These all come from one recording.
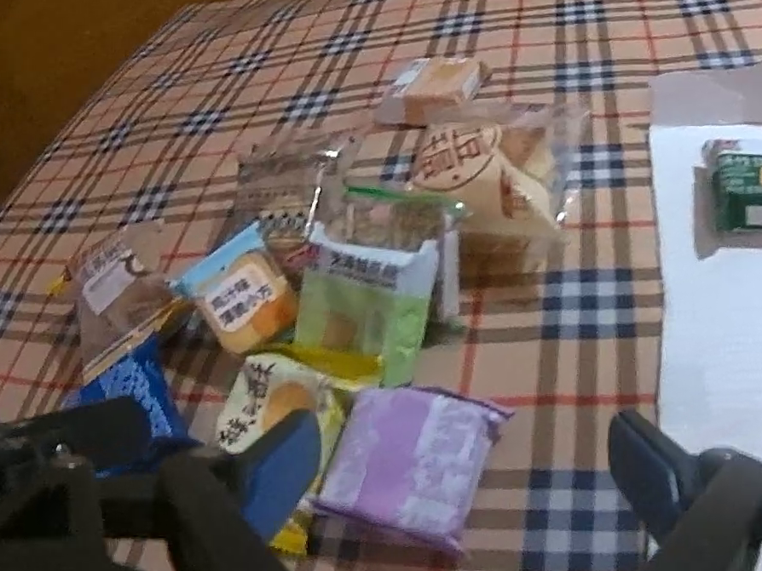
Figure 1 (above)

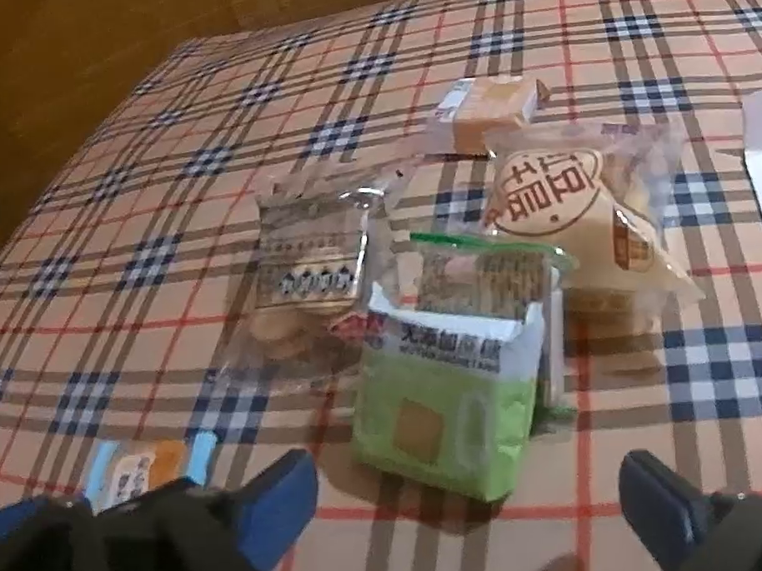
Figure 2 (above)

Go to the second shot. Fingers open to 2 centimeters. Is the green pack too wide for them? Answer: yes
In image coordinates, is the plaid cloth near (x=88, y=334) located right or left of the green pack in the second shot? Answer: left
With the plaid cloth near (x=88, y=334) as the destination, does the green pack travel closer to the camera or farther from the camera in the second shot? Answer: farther
